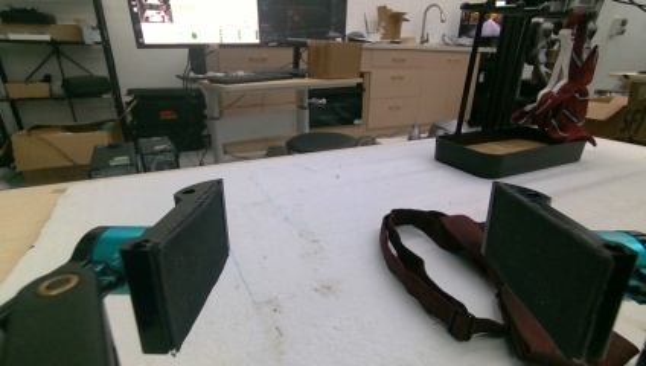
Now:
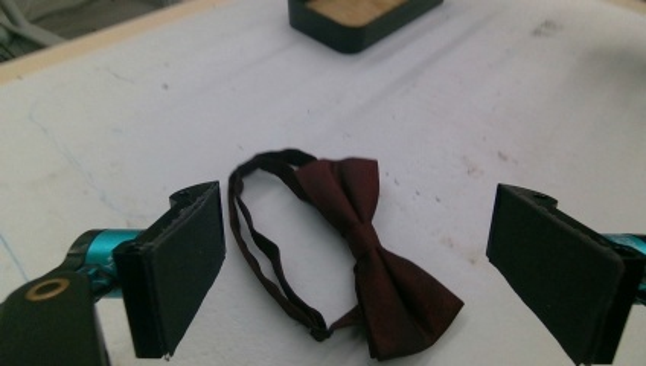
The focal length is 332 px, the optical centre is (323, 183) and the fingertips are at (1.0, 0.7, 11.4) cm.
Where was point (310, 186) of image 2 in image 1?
[454, 228]
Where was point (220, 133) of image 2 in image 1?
[376, 203]
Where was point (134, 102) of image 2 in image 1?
[315, 180]
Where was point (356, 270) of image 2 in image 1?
[499, 295]
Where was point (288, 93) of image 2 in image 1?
[432, 192]
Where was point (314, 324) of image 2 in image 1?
[456, 308]
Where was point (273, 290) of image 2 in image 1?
[411, 281]
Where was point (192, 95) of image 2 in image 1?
[356, 182]
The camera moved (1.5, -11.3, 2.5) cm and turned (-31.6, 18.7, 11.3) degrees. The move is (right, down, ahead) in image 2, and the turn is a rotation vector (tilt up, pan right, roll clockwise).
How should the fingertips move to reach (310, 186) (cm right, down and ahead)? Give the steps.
In image 1: (454, 228)
Lens distortion: small
Without the rotation = (454, 228) rotated by (31.6, -18.7, -11.3) degrees = (332, 22)
Disparity in y = 22 − 186 = -164 px
Pixels from centre = 22 − 183 = -161 px
Depth = (focal length × move down − pixels from centre × move ahead) ÷ disparity = (332 × (-11.3) − (-161) × 2.5) ÷ (-164) = (-3751.6 − (-402.5)) ÷ (-164) = -3349.1 ÷ (-164) = 20.4 cm
Right of the camera = (x − centre x) × depth ÷ focal length = (310 − 323) × 20.4 ÷ 332 = -0.8 cm
Down from the camera = (y − centre y) × depth ÷ focal length = (186 − 183) × 20.4 ÷ 332 = 0.2 cm
Offset = (right, down, depth) − fingertips = (-0.8, 0.2, 20.4) − (1.0, 0.7, 11.4) = (-1.8, -0.5, 9.0) cm
Is that point where the fingertips would close? no
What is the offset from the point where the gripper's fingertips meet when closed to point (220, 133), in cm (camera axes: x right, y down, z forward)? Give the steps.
In image 1: (376, 203)
Lens distortion: small
Without the rotation = (376, 203) rotated by (31.6, -18.7, -11.3) degrees = (247, 4)
Disparity in y = 4 − 133 = -129 px
Pixels from centre = 4 − 183 = -179 px
Depth = (focal length × move down − pixels from centre × move ahead) ÷ disparity = (332 × (-11.3) − (-179) × 2.5) ÷ (-129) = (-3751.6 − (-447.5)) ÷ (-129) = -3304.1 ÷ (-129) = 25.6 cm
Right of the camera = (x − centre x) × depth ÷ focal length = (220 − 323) × 25.6 ÷ 332 = -7.9 cm
Down from the camera = (y − centre y) × depth ÷ focal length = (133 − 183) × 25.6 ÷ 332 = -3.9 cm
Offset = (right, down, depth) − fingertips = (-7.9, -3.9, 25.6) − (1.0, 0.7, 11.4) = (-8.9, -4.6, 14.2) cm
Is that point where the fingertips would close? no
